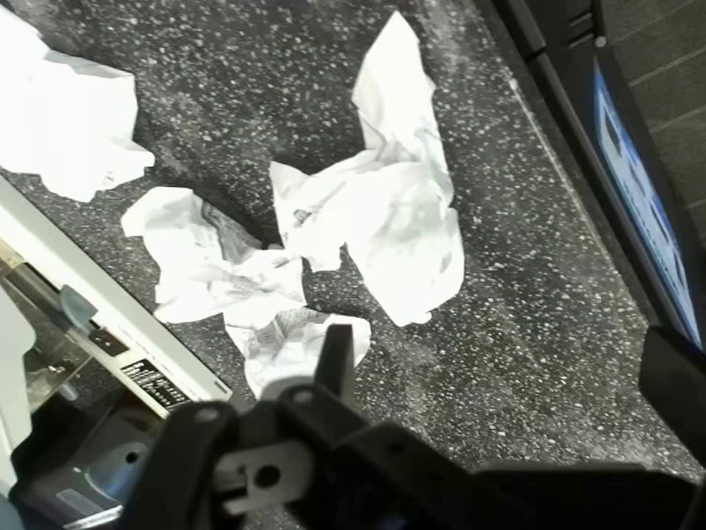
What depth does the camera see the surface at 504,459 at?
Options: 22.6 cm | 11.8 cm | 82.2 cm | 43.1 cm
43.1 cm

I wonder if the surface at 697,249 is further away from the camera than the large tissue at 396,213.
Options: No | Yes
Yes

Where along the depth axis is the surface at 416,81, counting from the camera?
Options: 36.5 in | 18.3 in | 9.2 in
9.2 in

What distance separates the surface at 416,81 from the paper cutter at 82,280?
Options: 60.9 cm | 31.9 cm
31.9 cm

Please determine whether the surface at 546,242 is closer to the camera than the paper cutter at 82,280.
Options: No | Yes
Yes

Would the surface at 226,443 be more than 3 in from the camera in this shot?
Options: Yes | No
Yes

